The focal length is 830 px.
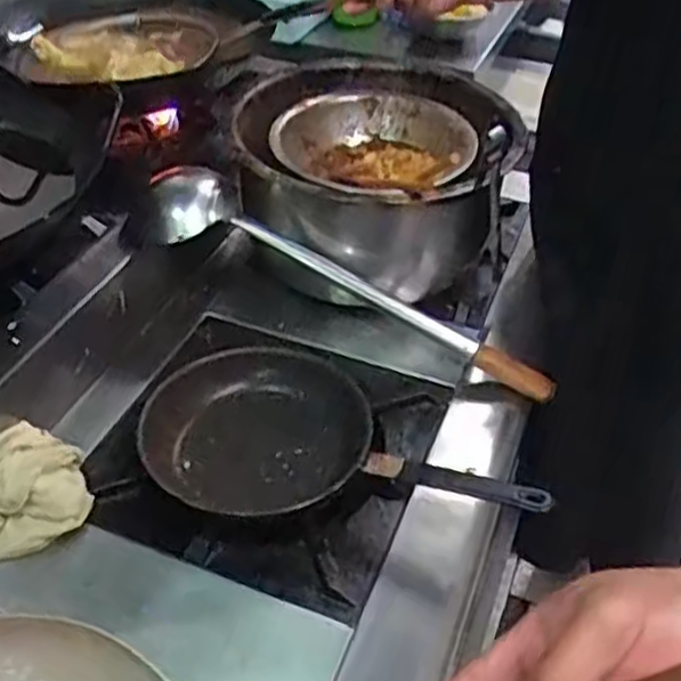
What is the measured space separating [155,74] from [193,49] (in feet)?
0.350

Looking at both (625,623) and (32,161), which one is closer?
(625,623)

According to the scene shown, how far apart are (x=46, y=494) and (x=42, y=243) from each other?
279 mm

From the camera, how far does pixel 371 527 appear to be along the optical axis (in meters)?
0.759

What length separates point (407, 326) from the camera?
911 mm

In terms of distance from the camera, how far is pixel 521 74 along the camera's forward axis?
6.083ft

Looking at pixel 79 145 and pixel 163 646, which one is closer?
pixel 163 646

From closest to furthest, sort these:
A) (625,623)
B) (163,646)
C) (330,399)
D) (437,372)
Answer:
(625,623) → (163,646) → (330,399) → (437,372)

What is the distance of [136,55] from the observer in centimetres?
103.6

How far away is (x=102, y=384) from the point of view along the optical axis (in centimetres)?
84.5

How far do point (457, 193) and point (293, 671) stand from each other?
486 millimetres

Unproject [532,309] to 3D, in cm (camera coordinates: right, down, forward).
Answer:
(25.3, -4.1, 108.8)

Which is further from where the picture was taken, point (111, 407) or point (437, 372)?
point (437, 372)

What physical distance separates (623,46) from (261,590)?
0.588 metres

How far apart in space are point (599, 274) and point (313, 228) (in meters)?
0.378

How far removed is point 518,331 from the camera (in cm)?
112.4

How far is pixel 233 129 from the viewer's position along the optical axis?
921 millimetres

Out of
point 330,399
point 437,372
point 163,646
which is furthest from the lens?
point 437,372

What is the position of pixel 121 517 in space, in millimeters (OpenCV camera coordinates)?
(-195, 158, 740)

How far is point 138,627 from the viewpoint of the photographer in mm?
657

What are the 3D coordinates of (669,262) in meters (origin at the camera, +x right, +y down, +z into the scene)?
(0.391, -0.093, 0.983)

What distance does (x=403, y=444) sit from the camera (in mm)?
821

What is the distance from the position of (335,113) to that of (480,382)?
0.393m
